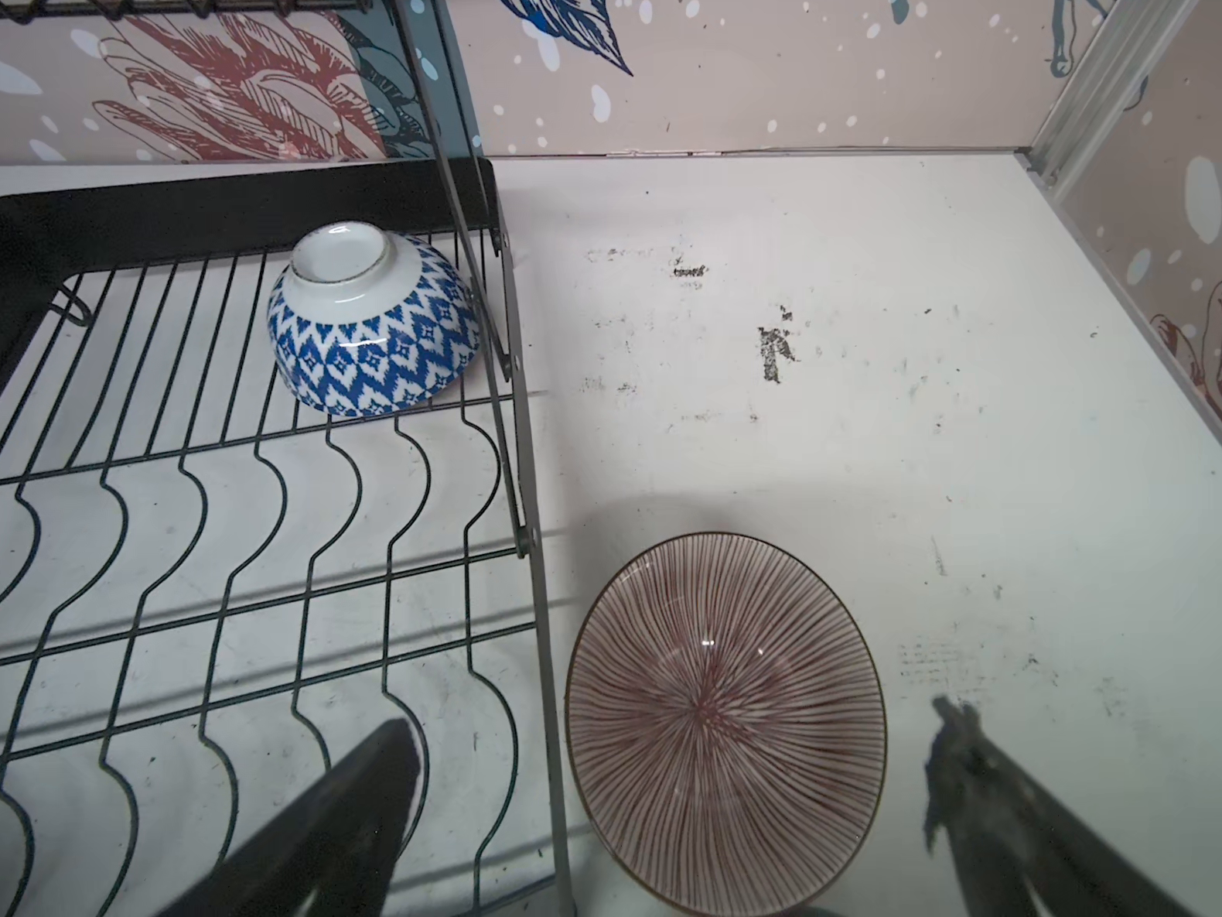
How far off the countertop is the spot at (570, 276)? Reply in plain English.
It's 0.0 inches up.
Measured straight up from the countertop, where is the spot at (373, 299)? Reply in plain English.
Its height is 2.9 inches.
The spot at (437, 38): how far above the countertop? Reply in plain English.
It's 2.6 inches up.
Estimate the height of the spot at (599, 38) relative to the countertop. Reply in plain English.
Its height is 2.7 inches.
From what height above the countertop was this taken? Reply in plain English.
It's 10.6 inches up.
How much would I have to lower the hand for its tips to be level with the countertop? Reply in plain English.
I'd estimate 6.4 inches.
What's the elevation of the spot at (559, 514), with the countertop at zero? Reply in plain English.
Its height is 0.0 inches.
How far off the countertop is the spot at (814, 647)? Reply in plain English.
Its height is 2.1 inches.
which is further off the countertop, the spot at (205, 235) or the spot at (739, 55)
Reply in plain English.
The spot at (739, 55) is higher.
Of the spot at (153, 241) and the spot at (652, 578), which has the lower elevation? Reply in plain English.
The spot at (153, 241) is lower.
